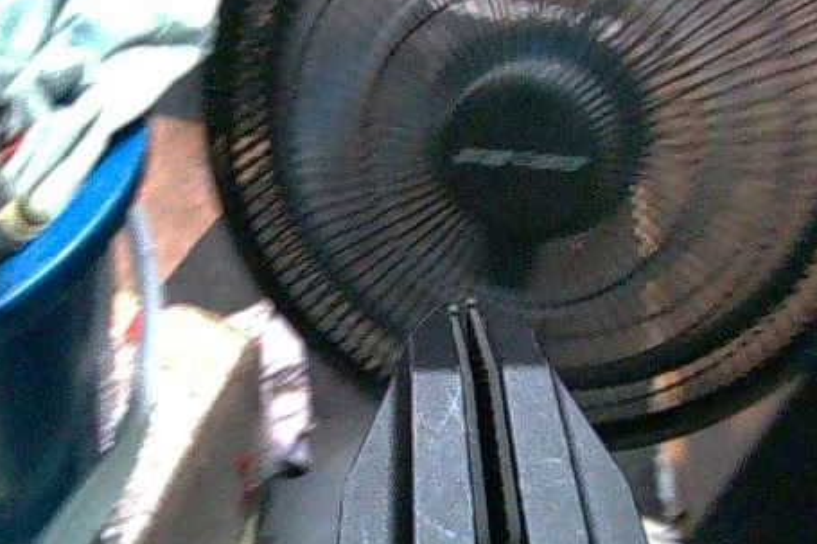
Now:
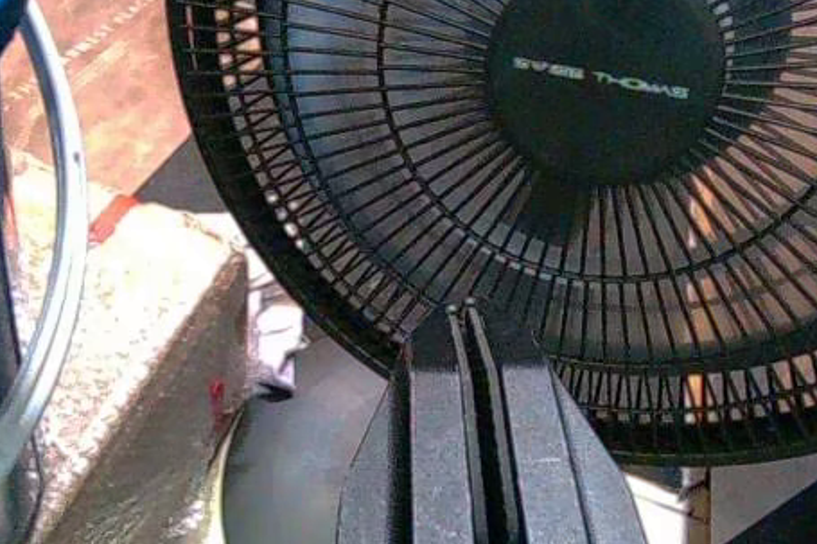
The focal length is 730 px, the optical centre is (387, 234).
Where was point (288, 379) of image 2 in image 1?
[302, 457]
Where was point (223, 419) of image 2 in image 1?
[250, 494]
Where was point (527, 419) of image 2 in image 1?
on the gripper
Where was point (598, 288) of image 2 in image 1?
[543, 320]
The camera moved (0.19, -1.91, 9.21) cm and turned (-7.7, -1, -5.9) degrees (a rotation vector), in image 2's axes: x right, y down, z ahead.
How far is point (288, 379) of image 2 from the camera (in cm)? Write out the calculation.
Match in image 1: (302, 457)
Lens distortion: small
With the camera's turn undone = (302, 457) rotated by (7.7, 1, 5.9) degrees = (300, 344)
Parallax in y = 344 - 379 = -35 px
Pixels from centre = 344 - 234 = 110 px
Depth = (focal length * move down - pixels from centre * move ahead) / parallax = (730 * (-1.91) - 110 * 9.21) / (-35) = (-1394.3 - 1013.1) / (-35) = -2407.4 / (-35) = 68.8 cm
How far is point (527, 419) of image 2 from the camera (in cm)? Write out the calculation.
Match in image 1: it moves with the camera, so can't triangulate
Depth by eye ≈ 8.0 cm
